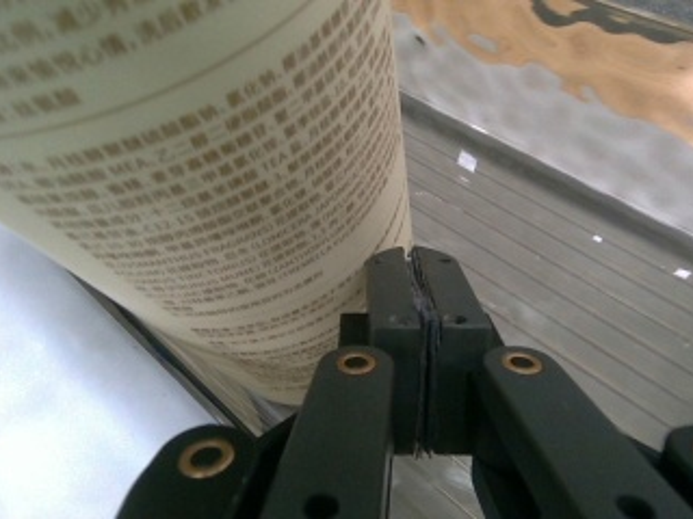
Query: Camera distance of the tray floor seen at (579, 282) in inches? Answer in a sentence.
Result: Its depth is about 6.8 inches.
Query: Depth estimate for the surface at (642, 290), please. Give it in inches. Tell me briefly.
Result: Roughly 6.6 inches from the viewpoint.
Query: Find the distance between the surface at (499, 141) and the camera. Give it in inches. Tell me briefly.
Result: About 8.1 inches.
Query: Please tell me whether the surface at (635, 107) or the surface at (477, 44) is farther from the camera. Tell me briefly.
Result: Farther: the surface at (477, 44)
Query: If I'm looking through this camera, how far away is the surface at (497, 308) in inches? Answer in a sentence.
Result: I'd estimate 6.8 inches.
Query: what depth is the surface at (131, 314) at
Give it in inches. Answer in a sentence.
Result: Its depth is about 7.8 inches.
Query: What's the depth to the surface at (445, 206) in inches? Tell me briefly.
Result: 7.7 inches.
